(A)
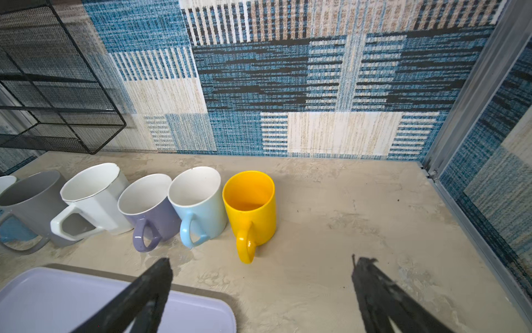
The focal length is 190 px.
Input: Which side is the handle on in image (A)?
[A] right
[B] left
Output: B
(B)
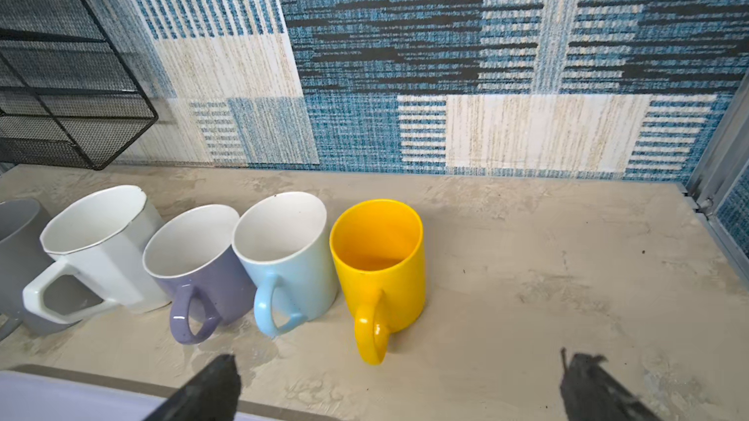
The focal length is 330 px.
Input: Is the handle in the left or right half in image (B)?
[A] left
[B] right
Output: A
